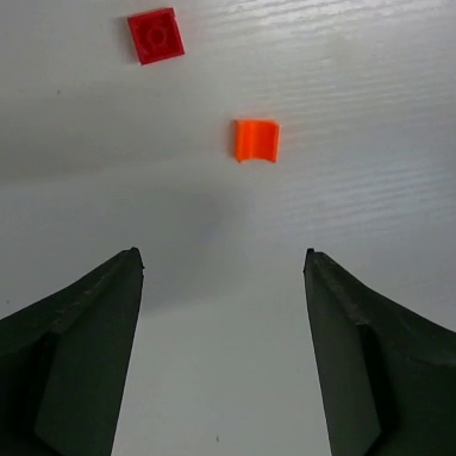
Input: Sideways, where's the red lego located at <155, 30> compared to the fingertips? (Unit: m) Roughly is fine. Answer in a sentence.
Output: Laterally, the red lego located at <155, 30> lies away from the gripper tips by 0.02 metres left.
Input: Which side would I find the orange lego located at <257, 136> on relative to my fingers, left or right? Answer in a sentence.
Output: The orange lego located at <257, 136> lies to the gripper's right.
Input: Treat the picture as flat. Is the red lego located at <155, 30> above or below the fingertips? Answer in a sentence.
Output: The red lego located at <155, 30> appears above the fingertips in the picture.
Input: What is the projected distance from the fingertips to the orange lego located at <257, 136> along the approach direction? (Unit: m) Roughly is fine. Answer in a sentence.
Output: The axial distance from the jaws to the orange lego located at <257, 136> is 0.06 metres.
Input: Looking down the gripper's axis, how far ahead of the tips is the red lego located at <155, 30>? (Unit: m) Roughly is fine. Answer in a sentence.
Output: Moving straight along its axis, the tool tip reaches the level of the red lego located at <155, 30> after 0.07 metres.
